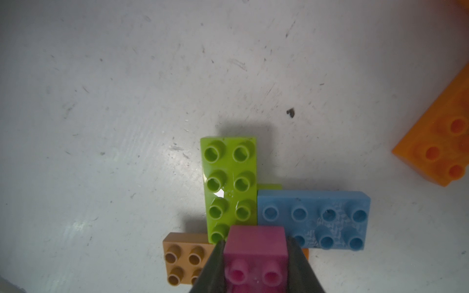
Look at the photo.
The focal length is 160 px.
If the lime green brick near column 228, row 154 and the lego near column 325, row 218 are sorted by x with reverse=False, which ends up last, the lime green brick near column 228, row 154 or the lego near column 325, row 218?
the lego
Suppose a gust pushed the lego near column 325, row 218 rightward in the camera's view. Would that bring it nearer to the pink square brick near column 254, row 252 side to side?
no
